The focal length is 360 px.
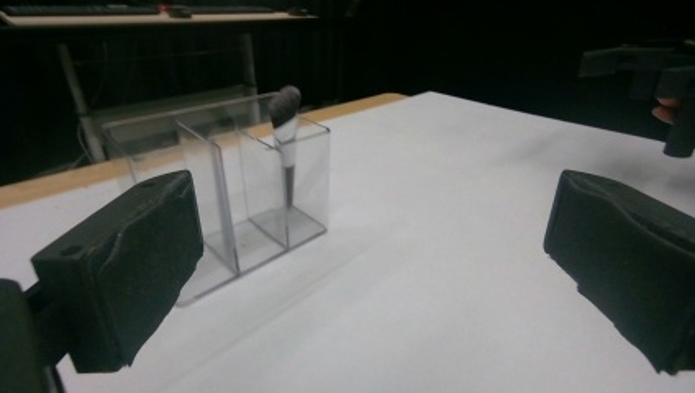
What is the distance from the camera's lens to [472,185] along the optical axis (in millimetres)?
371

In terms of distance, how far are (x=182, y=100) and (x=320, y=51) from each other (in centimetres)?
122.5

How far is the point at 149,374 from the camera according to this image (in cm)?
17.8

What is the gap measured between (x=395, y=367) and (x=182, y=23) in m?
1.215

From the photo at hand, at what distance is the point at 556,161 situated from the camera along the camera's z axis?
1.432ft

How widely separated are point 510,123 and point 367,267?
1.422 feet

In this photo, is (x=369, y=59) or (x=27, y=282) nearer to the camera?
(x=27, y=282)

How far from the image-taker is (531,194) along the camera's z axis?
14.18 inches

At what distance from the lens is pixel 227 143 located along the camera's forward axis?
0.196 meters

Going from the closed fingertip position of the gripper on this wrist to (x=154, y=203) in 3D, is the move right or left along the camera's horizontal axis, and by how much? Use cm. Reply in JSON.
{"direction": "left", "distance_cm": 4.4}

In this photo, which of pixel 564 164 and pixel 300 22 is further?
pixel 300 22

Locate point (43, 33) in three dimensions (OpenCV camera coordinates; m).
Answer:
(-0.724, -0.389, 0.842)

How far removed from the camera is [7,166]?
1.606m

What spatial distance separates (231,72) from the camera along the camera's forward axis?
204.1 centimetres

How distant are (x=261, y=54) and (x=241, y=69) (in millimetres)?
307

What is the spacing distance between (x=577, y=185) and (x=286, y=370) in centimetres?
16.1

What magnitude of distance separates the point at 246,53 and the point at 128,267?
6.121 ft

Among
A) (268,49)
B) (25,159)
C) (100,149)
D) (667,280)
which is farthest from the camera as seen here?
(268,49)

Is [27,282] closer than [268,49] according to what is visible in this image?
Yes

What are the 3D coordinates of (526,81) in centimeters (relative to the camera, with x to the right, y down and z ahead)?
(49.7, -32.1, 98.0)

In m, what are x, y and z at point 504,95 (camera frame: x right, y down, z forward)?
(0.465, -0.301, 1.054)

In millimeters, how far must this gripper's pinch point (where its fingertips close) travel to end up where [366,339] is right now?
126

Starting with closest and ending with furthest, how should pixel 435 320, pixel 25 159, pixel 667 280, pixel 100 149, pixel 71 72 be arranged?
pixel 667 280 < pixel 435 320 < pixel 71 72 < pixel 100 149 < pixel 25 159

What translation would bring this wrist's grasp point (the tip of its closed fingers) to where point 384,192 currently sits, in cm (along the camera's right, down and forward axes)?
(3.2, 0.0, 24.6)

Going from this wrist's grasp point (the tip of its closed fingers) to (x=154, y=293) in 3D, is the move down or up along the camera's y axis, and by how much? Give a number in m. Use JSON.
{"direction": "down", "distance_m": 0.024}

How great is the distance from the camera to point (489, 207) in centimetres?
33.4

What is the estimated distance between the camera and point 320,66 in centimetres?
267.6
